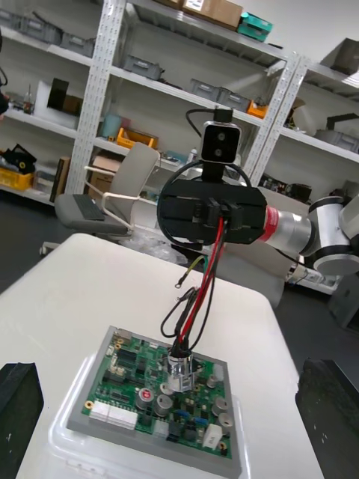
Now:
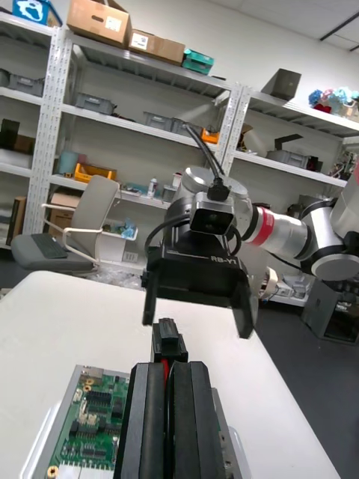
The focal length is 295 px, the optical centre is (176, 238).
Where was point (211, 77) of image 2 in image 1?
[267, 44]
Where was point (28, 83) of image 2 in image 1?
[79, 43]
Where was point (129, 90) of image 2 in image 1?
[178, 54]
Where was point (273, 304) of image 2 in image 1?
[300, 288]
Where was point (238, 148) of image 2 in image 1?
[285, 124]
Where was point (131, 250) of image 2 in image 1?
hidden
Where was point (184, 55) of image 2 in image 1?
[240, 19]
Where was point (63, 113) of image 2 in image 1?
[111, 75]
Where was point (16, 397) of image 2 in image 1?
[57, 343]
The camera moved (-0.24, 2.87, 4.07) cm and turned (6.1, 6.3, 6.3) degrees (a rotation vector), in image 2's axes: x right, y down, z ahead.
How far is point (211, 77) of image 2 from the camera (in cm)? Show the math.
Match in image 1: (267, 44)
Lens distortion: small
Without the rotation = (267, 44) rotated by (-6.1, -6.3, -6.3) degrees = (210, 84)
Parallax in y = 84 − 77 = 7 px, too small to triangulate
Depth by eye ≈ 226.8 cm
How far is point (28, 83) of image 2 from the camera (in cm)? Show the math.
Match in image 1: (79, 43)
Lens distortion: small
Without the rotation = (79, 43) rotated by (-6.1, -6.3, -6.3) degrees = (30, 91)
Parallax in y = 91 − 83 = 8 px, too small to triangulate
Depth by eye ≈ 219.8 cm
